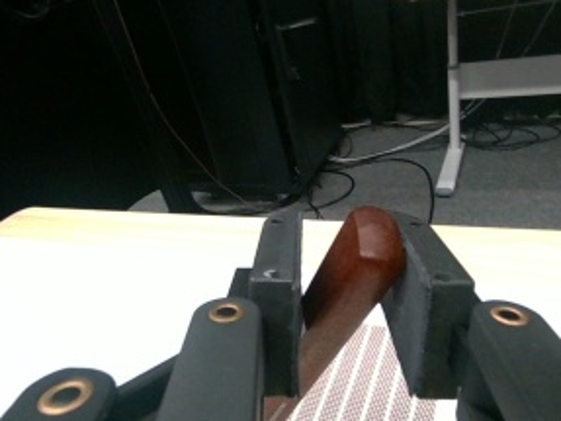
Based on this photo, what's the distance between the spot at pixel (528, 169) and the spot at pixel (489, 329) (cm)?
Around 190.9 cm.
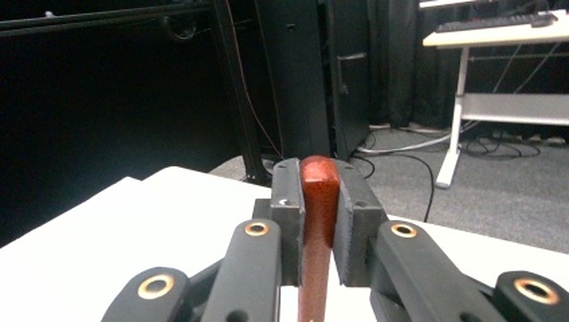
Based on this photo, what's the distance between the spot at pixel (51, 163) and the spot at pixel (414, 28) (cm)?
Around 206.1 cm.
